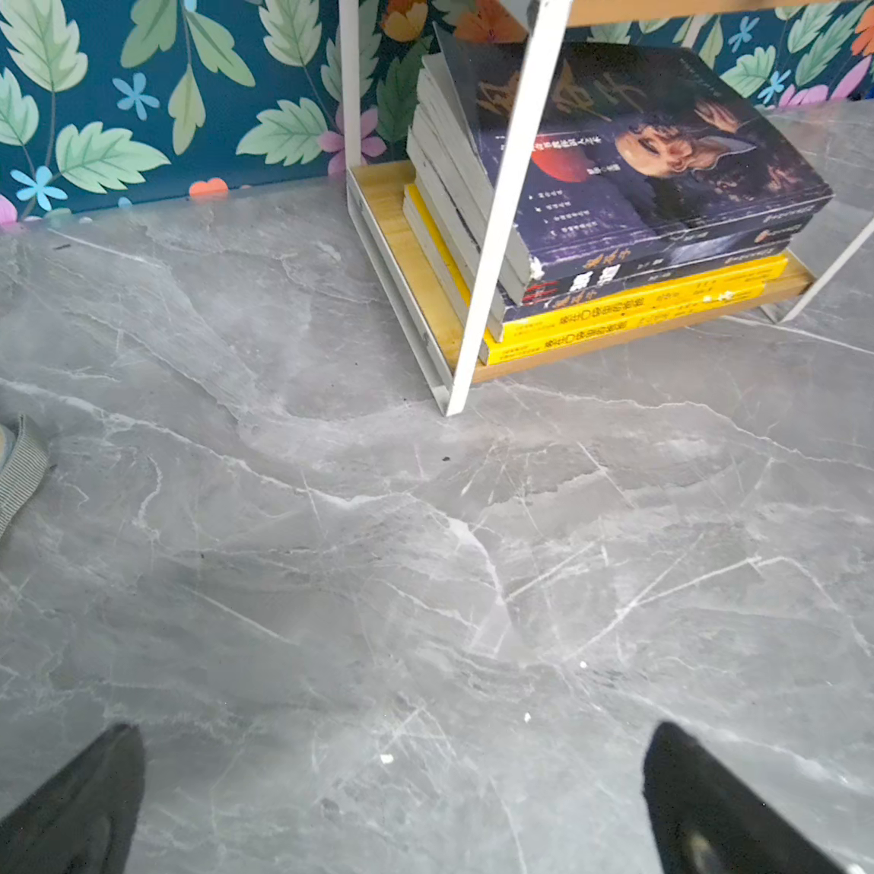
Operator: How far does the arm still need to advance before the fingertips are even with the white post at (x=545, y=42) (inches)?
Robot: It's 5.2 in.
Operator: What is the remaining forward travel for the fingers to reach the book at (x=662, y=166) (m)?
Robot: Roughly 0.273 m.
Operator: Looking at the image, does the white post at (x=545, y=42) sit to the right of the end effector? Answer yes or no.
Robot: Yes.
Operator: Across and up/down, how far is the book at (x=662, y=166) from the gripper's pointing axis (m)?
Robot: In the end effector's frame, pointing the fingers straight at the book at (x=662, y=166) calls for a shift of 0.159 m right and 0.099 m up.
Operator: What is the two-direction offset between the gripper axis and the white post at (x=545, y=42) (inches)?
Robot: Move the gripper 1.9 in right and 4.9 in up.
